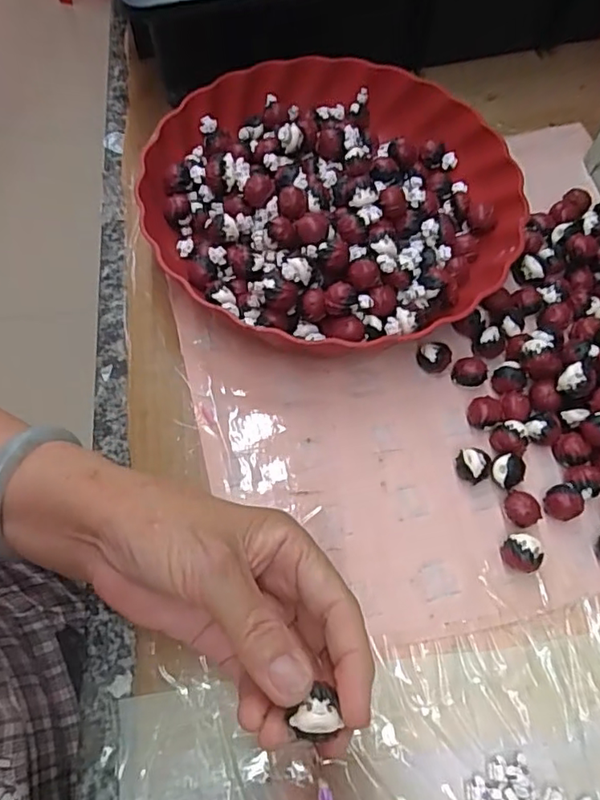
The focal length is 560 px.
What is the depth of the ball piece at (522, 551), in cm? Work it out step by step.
Edges: (500, 553), (544, 553)
Physical span ≈ 2.4 cm
Span in the image = 544 - 500 = 44 px
Distance from the camera = focal length * physical span / span in the image = 560 * 2.4 / 44 = 30.5 cm
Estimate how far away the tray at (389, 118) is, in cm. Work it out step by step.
Edges: (136, 204), (527, 204)
Physical span ≈ 26.3 cm
Span in the image = 527 - 136 = 391 px
Distance from the camera = focal length * physical span / span in the image = 560 * 26.3 / 391 = 37.7 cm
